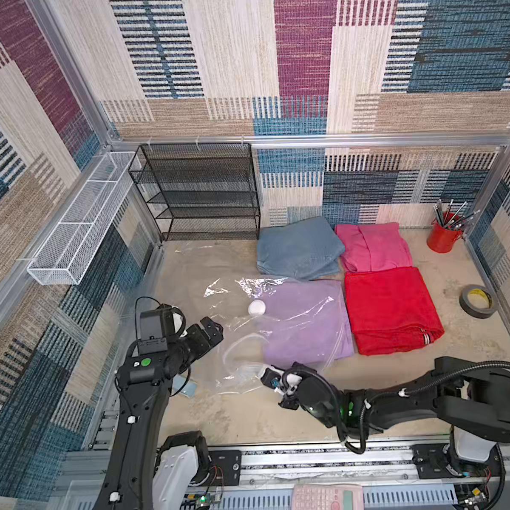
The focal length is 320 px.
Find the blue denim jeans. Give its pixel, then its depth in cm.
(309, 249), 111.6 cm
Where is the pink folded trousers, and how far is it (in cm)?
(366, 247), 109.7 cm
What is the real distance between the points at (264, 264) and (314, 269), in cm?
16.5
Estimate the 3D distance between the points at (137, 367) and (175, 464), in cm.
20.7
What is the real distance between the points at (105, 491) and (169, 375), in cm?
17.0
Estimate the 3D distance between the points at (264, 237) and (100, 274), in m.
0.508
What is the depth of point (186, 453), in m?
0.621
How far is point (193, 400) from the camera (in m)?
0.857
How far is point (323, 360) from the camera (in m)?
0.851
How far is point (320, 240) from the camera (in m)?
1.120
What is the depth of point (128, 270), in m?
1.071
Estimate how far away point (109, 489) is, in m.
0.409
